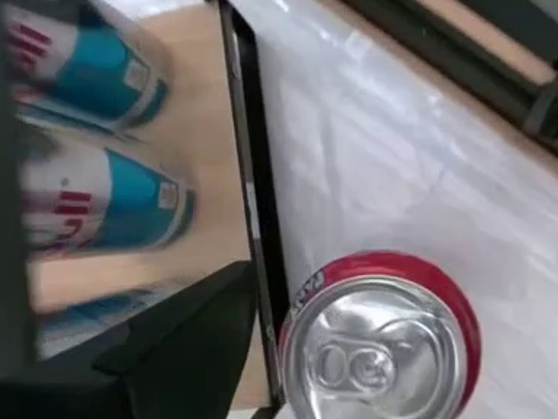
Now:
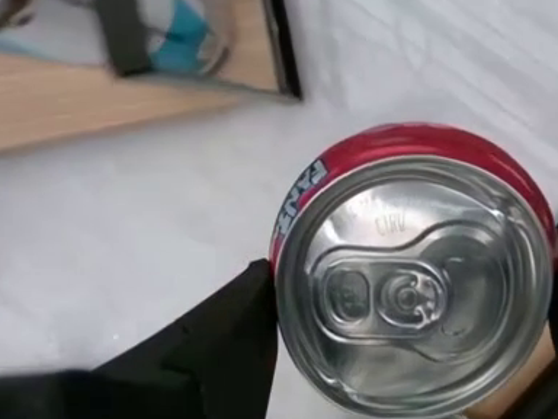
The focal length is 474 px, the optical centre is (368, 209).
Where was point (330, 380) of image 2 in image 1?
moved
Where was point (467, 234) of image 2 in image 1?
moved
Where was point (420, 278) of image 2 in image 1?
moved
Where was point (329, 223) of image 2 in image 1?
moved
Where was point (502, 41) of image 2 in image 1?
[512, 326]
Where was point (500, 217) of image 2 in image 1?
moved
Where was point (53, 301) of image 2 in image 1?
out of view
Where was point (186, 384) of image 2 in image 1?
on the gripper
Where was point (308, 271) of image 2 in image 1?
moved
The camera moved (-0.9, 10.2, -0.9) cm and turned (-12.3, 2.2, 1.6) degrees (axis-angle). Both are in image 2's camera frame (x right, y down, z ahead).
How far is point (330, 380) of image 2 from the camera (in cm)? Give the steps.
In image 1: it moved, so can't triangulate
Depth by eye ≈ 10.0 cm
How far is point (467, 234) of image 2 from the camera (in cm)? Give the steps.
In image 1: it moved, so can't triangulate
Depth by eye ≈ 9.5 cm
